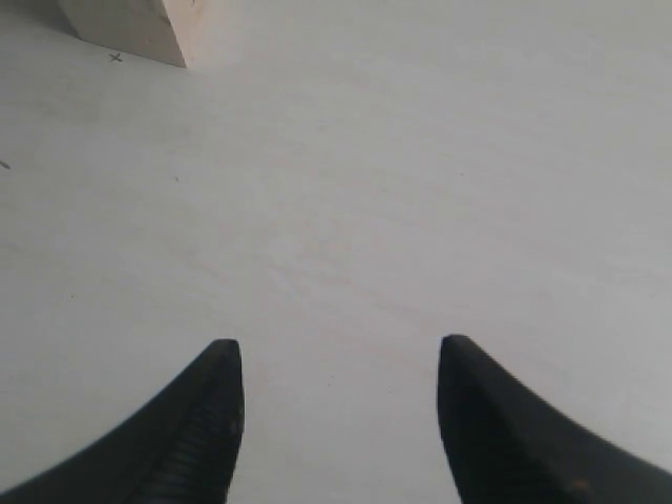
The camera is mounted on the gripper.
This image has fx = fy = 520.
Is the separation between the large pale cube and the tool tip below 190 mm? no
